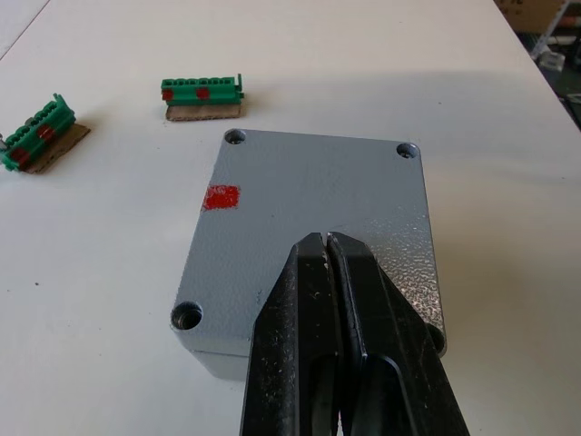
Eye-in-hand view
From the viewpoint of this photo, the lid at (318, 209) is 11.3 cm away.
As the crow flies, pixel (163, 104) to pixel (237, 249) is 15.7 cm.
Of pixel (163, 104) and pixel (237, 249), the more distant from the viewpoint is pixel (163, 104).
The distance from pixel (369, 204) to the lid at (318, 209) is 1.6 cm.
